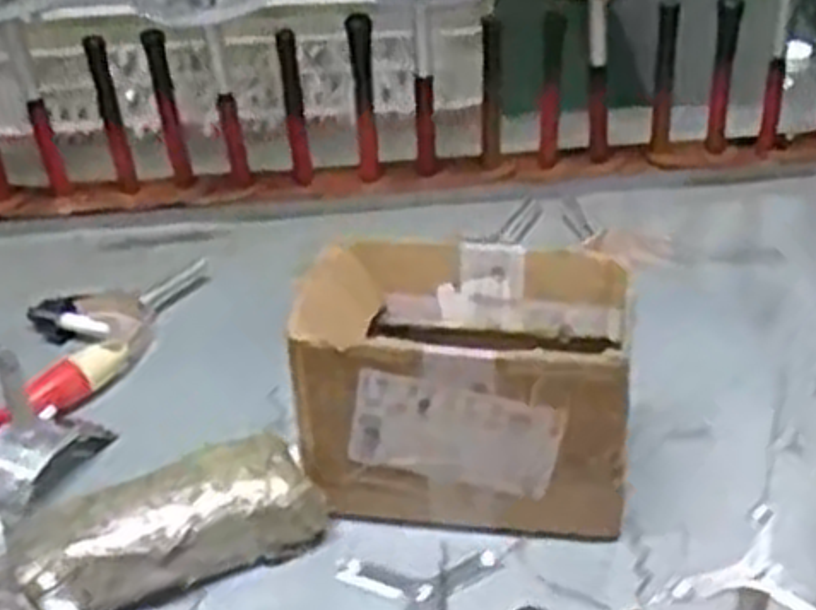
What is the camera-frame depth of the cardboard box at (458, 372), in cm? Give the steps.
Edges: (290, 385), (630, 385)
True size across the line of sight: about 22.4 cm
Size in the image = 630 - 290 = 340 px
Focal length: about 1270 px
Depth = focal length * true size / size in the image = 1270 * 22.4 / 340 = 83.7 cm
